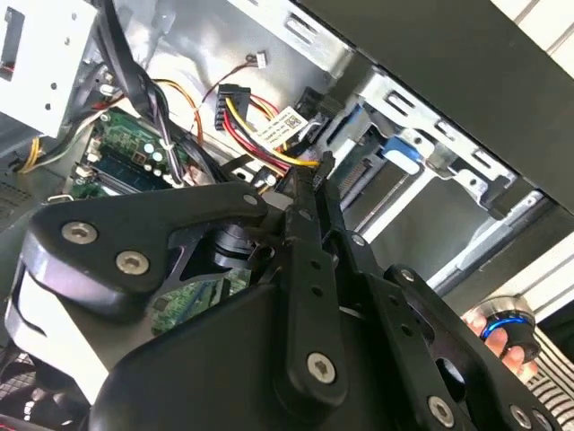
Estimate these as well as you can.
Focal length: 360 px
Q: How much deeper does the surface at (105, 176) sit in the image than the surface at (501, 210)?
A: 14.0 cm
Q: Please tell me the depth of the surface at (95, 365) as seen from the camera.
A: 6.0 cm
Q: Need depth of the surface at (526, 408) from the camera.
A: 8.1 cm
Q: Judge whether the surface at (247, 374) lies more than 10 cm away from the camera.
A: No
